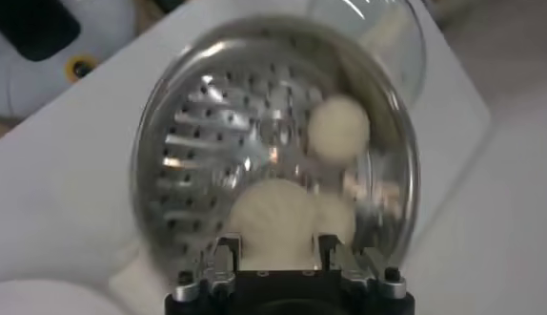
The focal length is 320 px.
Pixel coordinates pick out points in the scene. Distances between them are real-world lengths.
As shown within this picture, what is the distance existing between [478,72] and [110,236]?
874 mm

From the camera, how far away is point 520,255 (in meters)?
0.488

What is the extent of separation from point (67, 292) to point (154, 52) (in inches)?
13.34

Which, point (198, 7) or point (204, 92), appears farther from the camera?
point (198, 7)

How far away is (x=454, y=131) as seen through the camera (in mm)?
685

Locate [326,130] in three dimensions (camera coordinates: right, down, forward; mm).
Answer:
(58, -30, 353)

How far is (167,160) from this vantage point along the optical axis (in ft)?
1.010

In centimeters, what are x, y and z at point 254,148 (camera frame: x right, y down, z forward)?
(-2.1, -1.0, 34.8)

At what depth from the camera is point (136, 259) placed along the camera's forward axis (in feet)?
1.374

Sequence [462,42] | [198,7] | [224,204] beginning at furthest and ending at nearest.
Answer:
[462,42], [198,7], [224,204]

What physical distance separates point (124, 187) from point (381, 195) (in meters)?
0.334

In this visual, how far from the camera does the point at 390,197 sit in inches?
14.39

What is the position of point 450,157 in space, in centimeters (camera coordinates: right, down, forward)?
(37.1, 0.1, 67.1)

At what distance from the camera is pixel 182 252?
0.310 metres

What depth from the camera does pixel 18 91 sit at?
81.1 cm

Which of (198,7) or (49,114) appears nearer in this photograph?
(49,114)

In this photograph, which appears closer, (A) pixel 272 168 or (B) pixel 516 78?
(A) pixel 272 168

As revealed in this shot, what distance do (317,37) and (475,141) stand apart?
1.830 feet

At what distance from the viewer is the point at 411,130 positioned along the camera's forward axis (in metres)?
0.356

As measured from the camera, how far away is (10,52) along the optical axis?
0.806m

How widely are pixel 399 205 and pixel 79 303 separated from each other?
0.404 meters

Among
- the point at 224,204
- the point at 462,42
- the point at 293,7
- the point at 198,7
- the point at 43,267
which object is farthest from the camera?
the point at 462,42
